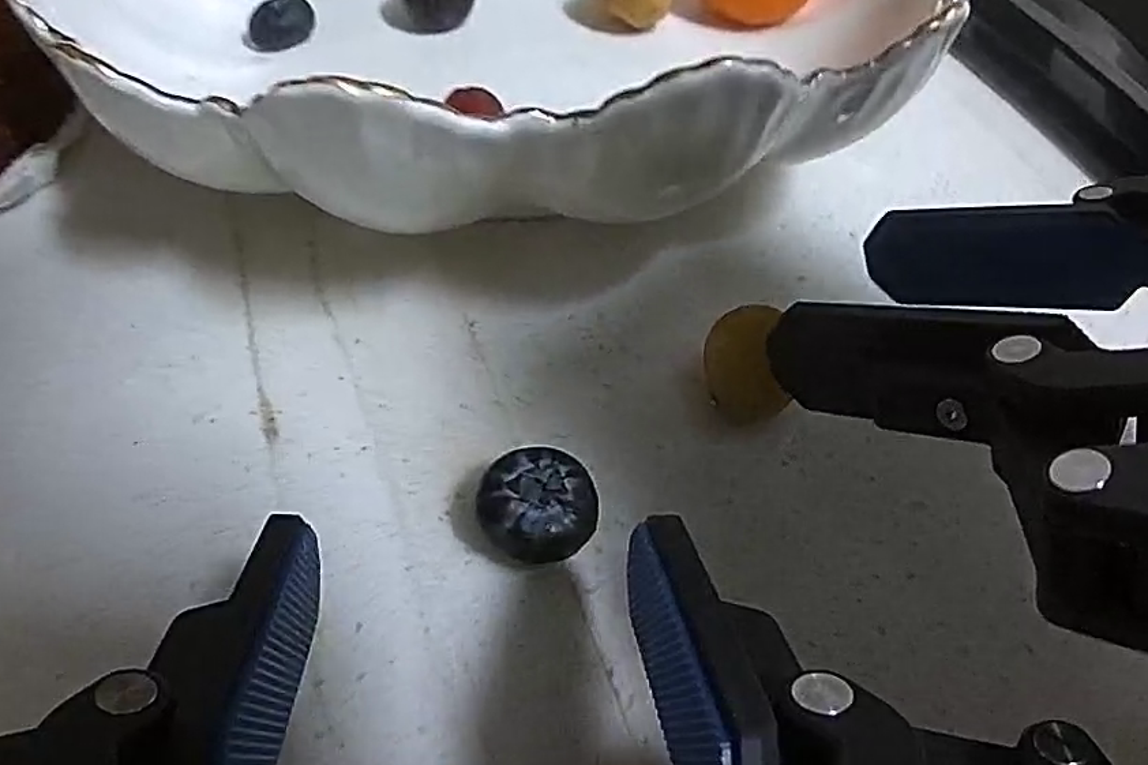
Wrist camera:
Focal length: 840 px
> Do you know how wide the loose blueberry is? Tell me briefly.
The width of the loose blueberry is 22mm.
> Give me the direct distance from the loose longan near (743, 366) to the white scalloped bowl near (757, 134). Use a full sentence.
Between the loose longan and the white scalloped bowl, the distance is 45mm.
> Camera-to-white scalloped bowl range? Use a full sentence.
The range from the camera to the white scalloped bowl is 145mm.
